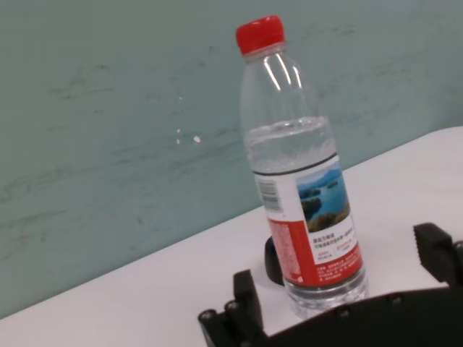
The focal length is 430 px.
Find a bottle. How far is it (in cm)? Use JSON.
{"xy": [290, 144], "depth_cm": 28.8}
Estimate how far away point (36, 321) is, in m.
0.469
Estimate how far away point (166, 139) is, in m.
0.563
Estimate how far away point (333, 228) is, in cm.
30.2
